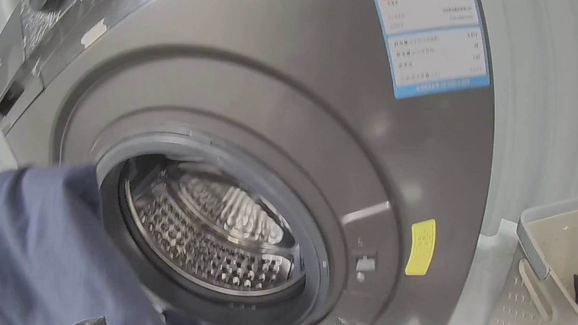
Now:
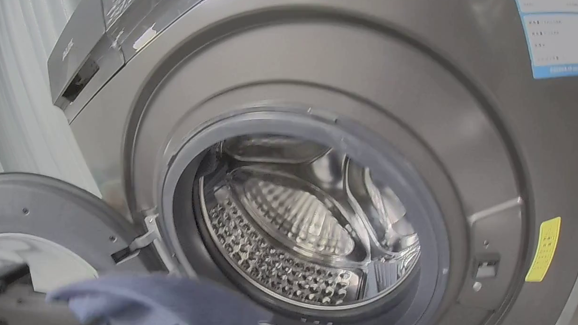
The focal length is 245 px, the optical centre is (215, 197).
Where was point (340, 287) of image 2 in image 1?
[271, 273]
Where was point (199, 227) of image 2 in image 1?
[128, 226]
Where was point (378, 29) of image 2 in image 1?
[240, 62]
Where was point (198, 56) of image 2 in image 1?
[101, 85]
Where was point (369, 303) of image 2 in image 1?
[285, 288]
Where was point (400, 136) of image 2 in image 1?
[268, 153]
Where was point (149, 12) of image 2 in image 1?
[59, 45]
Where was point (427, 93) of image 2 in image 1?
[287, 116]
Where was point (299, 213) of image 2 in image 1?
[234, 205]
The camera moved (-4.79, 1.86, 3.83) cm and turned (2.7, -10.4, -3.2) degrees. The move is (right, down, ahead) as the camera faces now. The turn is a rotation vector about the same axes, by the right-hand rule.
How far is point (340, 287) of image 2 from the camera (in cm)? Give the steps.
Match in image 1: (271, 273)
Lens distortion: too large to triangulate
Depth by eye ≈ 47.0 cm
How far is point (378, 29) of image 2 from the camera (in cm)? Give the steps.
Match in image 1: (240, 62)
Lens distortion: too large to triangulate
Depth by eye ≈ 11.1 cm
